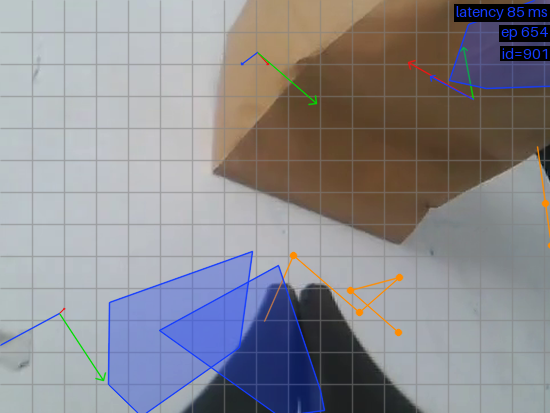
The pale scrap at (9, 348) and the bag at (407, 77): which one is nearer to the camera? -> The nearer to the camera, of the pale scrap at (9, 348) and the bag at (407, 77), is the pale scrap.
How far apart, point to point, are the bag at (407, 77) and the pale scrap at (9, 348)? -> The segment joining the bag at (407, 77) and the pale scrap at (9, 348) has a length of 11.3 in.
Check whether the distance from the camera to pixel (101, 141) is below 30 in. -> Yes
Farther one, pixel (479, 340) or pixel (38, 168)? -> Between pixel (479, 340) and pixel (38, 168), the one lying at greater depth is pixel (479, 340).
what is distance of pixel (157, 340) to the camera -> The z-distance from the camera to pixel (157, 340) is 13.4 in.
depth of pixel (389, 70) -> The depth of pixel (389, 70) is 14.8 in.
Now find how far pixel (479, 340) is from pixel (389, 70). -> The Euclidean distance from pixel (389, 70) to pixel (479, 340) measures 12.1 in.
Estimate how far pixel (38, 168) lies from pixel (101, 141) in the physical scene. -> The distance separating pixel (101, 141) and pixel (38, 168) is roughly 2.2 in.
